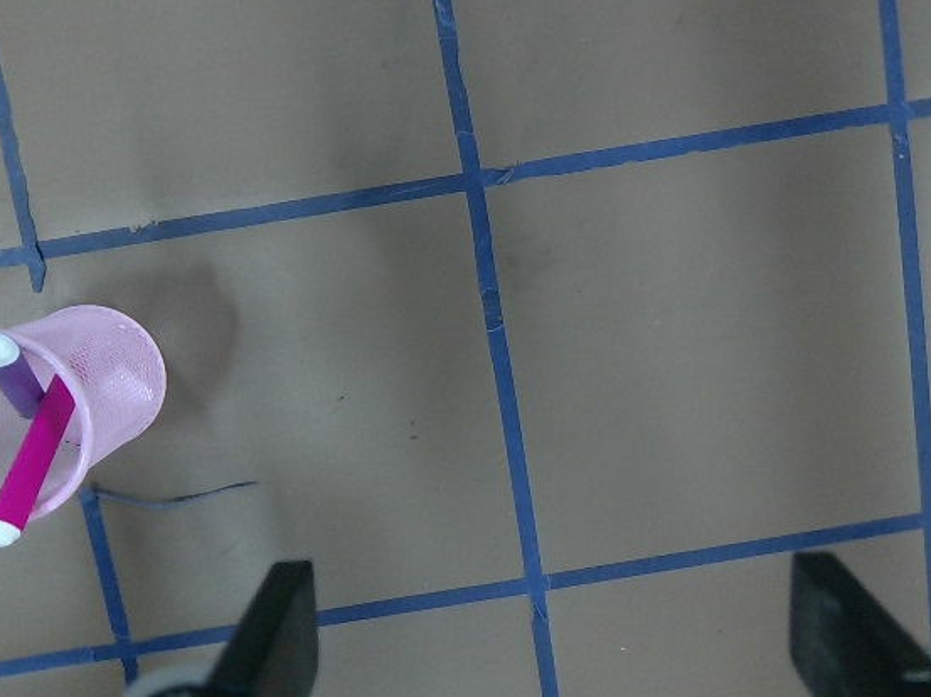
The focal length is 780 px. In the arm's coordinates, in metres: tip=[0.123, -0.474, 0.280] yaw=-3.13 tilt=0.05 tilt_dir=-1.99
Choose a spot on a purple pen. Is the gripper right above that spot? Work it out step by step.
Purple pen: pixel (2, 359)
Where the gripper would land: (502, 361)
Gap right in the image: about -0.215 m
Gap up in the image: about 0.023 m
Image right, in the arm's axes = (cos(yaw), sin(yaw)) = (cos(-3.13), sin(-3.13)) = (-1.000, -0.012)
Image up, in the arm's axes = (-sin(yaw), cos(yaw)) = (0.012, -1.000)
Move = gap right * image right + gap up * image up = -0.215 * (-1.000, -0.012) + 0.023 * (0.012, -1.000) = (0.215, -0.020) m
Goal = tip + move = (0.123, -0.474) + (0.215, -0.020) = (0.338, -0.494) m
Length of the move = sqrt(0.215^2 + (-0.020)^2) = 0.216 m
Lined up (within 0.02 m)? 0.216 >= 0.02, so no
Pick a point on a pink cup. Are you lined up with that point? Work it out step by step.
Pink cup: pixel (103, 356)
Where the gripper would land: (502, 361)
Gap right in the image: about -0.198 m
Gap up in the image: about 0.017 m
Image right, in the arm's axes = (cos(yaw), sin(yaw)) = (cos(-3.13), sin(-3.13)) = (-1.000, -0.012)
Image up, in the arm's axes = (-sin(yaw), cos(yaw)) = (0.012, -1.000)
Move = gap right * image right + gap up * image up = -0.198 * (-1.000, -0.012) + 0.017 * (0.012, -1.000) = (0.198, -0.015) m
Goal = tip + move = (0.123, -0.474) + (0.198, -0.015) = (0.321, -0.489) m
Length of the move = sqrt(0.198^2 + (-0.015)^2) = 0.199 m
Lined up (within 0.02 m)? 0.199 >= 0.02, so no
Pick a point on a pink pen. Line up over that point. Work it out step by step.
Pink pen: pixel (5, 521)
Where the gripper would land: (502, 361)
Gap right in the image: about -0.212 m
Gap up in the image: about -0.044 m
Image right, in the arm's axes = (cos(yaw), sin(yaw)) = (cos(-3.13), sin(-3.13)) = (-1.000, -0.012)
Image up, in the arm's axes = (-sin(yaw), cos(yaw)) = (0.012, -1.000)
Move = gap right * image right + gap up * image up = -0.212 * (-1.000, -0.012) + (-0.044) * (0.012, -1.000) = (0.211, 0.047) m
Goal = tip + move = (0.123, -0.474) + (0.211, 0.047) = (0.334, -0.427) m
Length of the move = sqrt(0.211^2 + 0.047^2) = 0.216 m
Lined up to begin with (within 0.02 m)? 0.216 >= 0.02, so no
